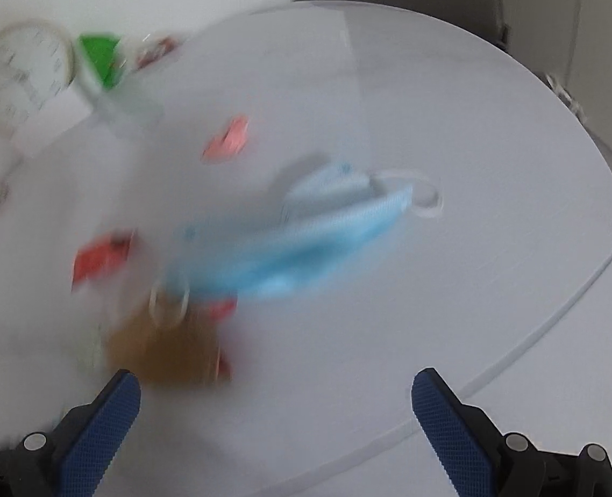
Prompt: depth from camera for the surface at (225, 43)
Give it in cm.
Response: About 51.8 cm from the camera.

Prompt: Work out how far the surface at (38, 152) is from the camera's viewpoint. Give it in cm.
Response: Its depth is about 50.6 cm.

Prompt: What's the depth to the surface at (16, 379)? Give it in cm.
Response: It's 23.0 cm away.

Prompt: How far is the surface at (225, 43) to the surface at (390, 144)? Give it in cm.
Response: Looks like 43.6 cm.

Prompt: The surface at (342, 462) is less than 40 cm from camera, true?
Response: Yes

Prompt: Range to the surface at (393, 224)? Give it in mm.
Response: The depth is 231 mm.

